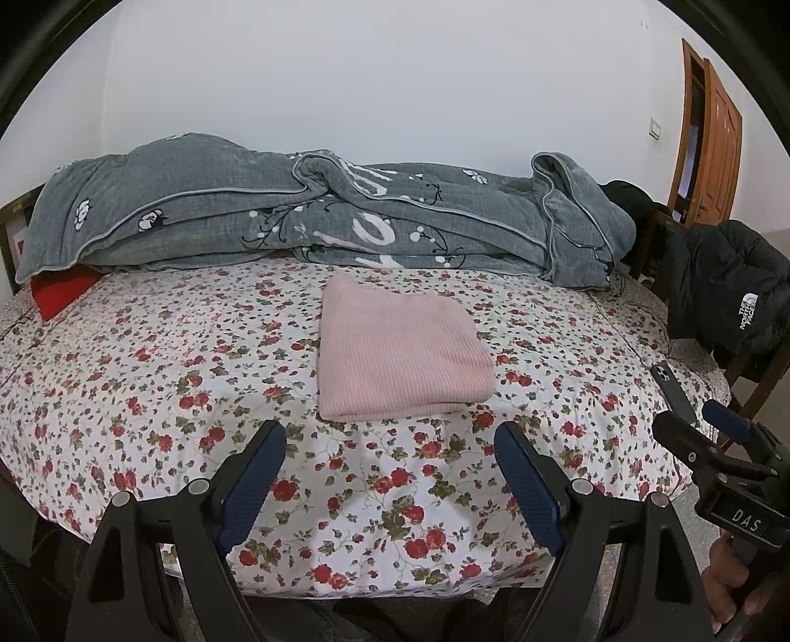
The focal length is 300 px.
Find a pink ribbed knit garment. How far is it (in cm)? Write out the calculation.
Location: (393, 355)
Edges: (320, 347), (485, 347)
Apparent span = 485 − 320 = 165 px
Physical span ≈ 20.3 cm
Depth = focal length × physical span / apparent span = 300 × 20.3 / 165 = 36.9 cm
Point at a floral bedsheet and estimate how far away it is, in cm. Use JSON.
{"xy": [154, 378], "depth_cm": 32.4}
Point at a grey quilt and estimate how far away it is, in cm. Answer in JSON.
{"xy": [193, 199], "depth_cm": 48.2}
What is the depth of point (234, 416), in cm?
30.3
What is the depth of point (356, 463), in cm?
28.2
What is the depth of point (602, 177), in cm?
86.0
